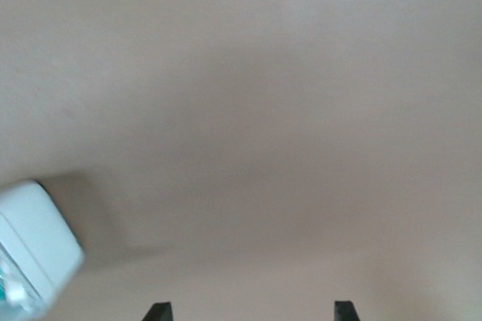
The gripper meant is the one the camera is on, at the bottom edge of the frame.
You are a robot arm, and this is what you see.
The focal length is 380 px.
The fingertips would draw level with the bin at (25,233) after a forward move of 31 cm.
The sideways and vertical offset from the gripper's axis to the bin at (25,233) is 31 cm to the left and 5 cm down.
